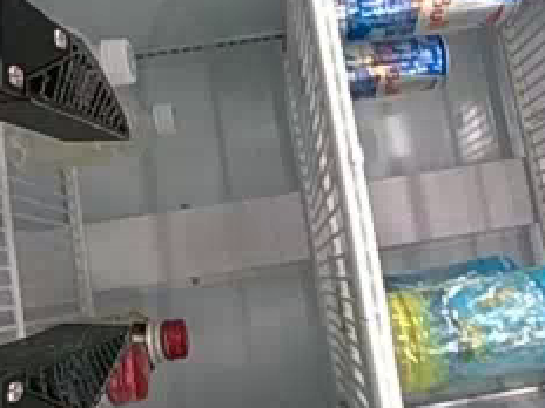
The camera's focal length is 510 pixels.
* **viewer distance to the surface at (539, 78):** 57.1cm
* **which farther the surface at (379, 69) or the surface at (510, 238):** the surface at (510, 238)
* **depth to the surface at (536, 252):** 61.6cm
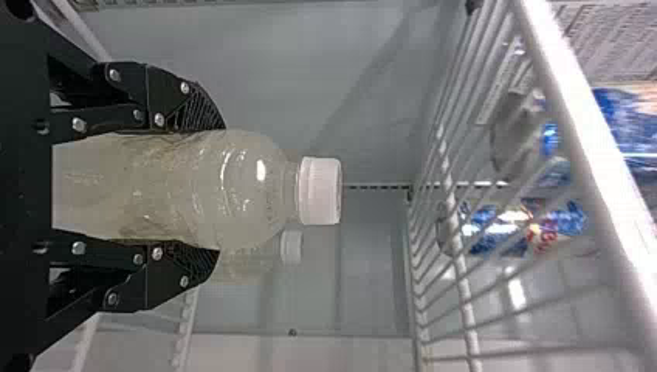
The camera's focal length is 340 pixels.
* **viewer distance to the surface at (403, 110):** 33.0cm
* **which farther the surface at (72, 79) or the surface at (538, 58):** the surface at (538, 58)
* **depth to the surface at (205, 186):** 13.6cm
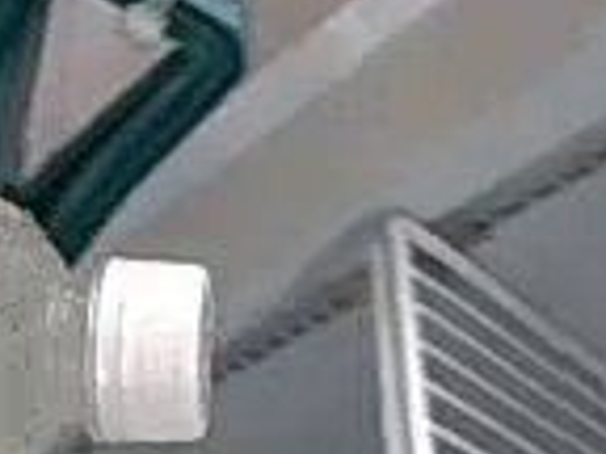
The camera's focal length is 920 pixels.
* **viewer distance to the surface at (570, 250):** 39.5cm
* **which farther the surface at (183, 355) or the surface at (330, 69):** the surface at (330, 69)
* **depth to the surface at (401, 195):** 36.6cm
